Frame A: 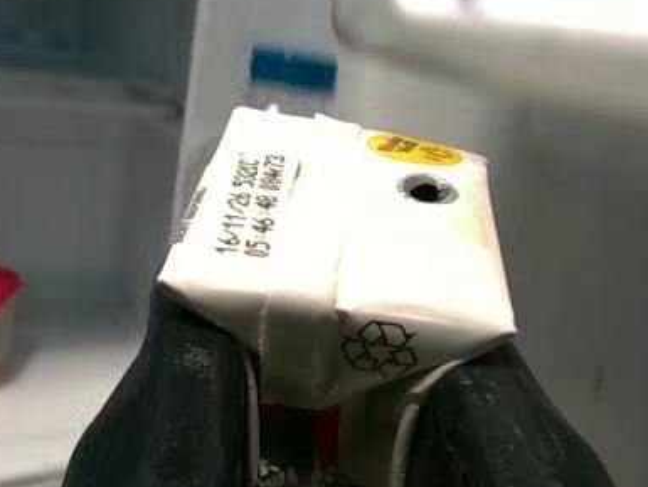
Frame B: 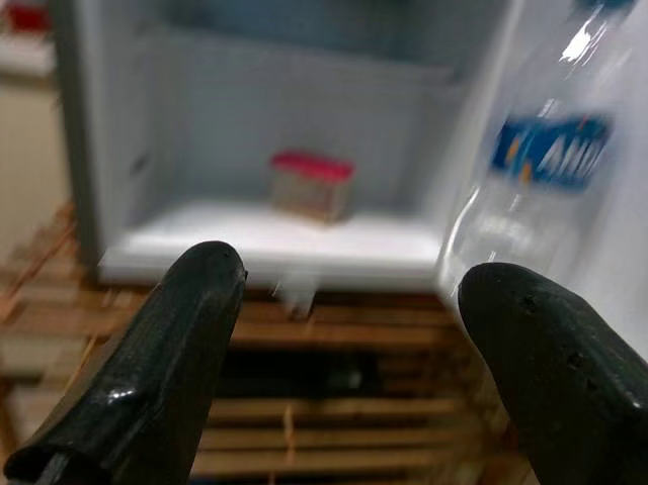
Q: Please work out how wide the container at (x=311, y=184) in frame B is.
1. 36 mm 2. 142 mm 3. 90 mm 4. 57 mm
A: 3. 90 mm
